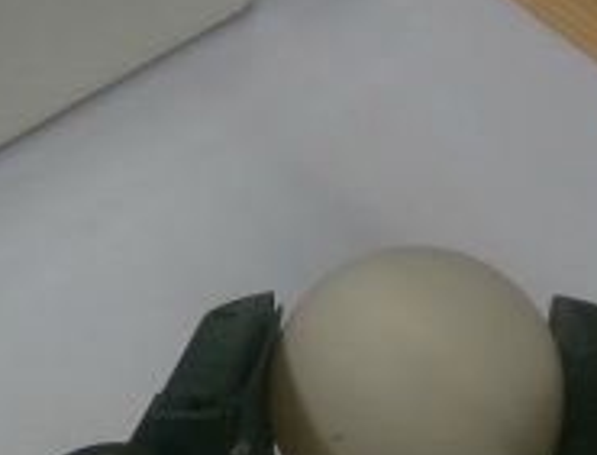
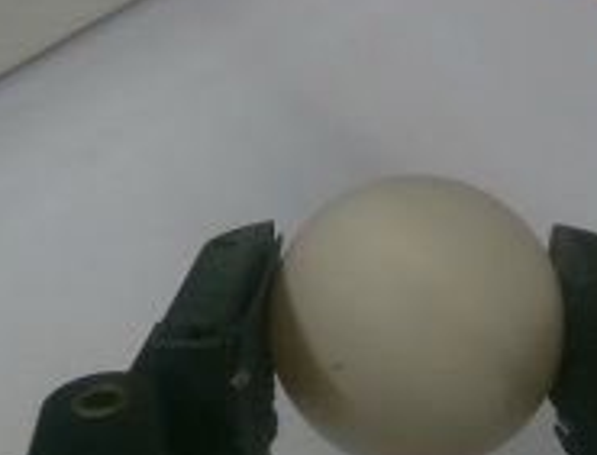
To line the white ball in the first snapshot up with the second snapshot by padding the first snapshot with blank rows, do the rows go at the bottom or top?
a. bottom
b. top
a

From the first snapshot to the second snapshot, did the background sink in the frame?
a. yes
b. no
b

